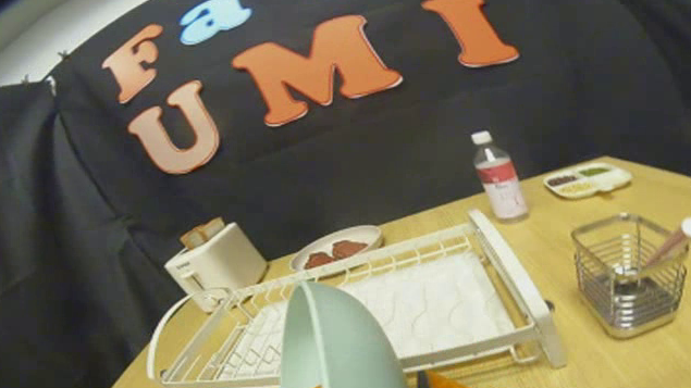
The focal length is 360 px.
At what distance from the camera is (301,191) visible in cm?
89.3

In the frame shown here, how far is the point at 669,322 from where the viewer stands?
0.205 meters

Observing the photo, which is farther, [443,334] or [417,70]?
[417,70]

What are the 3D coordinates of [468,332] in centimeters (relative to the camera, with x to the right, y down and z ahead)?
(12.8, 16.2, 32.9)

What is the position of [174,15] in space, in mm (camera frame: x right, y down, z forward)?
(-488, -607, 809)

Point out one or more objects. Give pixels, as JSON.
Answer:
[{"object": "spoon", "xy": [667, 248]}, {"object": "dish rack", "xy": [509, 277]}, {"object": "wire basket", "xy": [629, 283]}]

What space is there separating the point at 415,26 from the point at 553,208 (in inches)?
21.73

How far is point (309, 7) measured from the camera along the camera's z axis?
762mm

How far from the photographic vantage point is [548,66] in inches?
27.81

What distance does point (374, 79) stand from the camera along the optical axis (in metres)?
0.790

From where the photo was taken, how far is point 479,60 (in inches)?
29.00

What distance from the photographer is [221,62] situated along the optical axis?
2.735 ft

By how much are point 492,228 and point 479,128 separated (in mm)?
552

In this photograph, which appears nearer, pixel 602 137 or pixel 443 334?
pixel 443 334

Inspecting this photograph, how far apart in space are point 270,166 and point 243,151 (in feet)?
0.287

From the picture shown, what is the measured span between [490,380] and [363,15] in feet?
2.776

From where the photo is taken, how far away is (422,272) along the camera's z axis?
1.652ft

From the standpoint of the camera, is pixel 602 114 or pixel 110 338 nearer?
pixel 602 114
